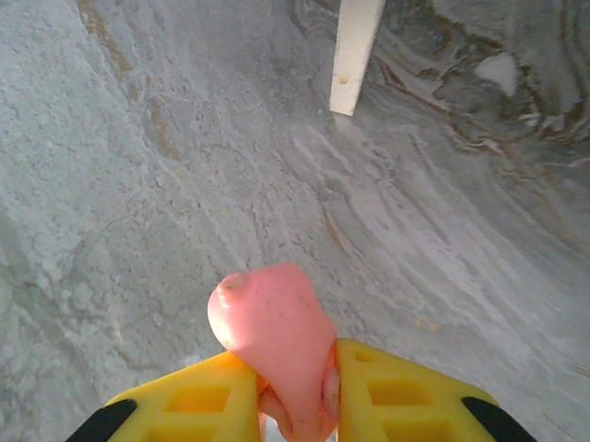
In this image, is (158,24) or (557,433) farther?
(158,24)

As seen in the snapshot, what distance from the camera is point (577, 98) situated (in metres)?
0.174

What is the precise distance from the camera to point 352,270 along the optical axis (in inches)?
6.78

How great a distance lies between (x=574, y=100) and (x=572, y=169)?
0.111ft

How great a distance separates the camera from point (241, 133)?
18.0cm

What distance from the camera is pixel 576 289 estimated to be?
6.57 inches

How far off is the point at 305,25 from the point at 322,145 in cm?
6.2

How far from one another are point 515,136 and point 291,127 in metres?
0.108

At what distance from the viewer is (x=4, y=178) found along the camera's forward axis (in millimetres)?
183

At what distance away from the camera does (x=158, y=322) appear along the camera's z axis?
0.571 feet

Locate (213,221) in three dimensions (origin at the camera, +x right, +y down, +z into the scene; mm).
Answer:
(-39, 0, 177)

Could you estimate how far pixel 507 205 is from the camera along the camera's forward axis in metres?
0.171

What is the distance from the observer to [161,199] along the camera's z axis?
179 millimetres

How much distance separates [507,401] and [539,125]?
130 mm

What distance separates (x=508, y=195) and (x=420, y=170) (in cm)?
4.3

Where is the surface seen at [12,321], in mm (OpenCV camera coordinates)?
(-138, 50, 177)

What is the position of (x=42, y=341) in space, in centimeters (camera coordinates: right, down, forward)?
(-12.3, 5.9, 17.6)

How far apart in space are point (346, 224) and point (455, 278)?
0.057 m

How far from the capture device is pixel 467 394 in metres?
0.064
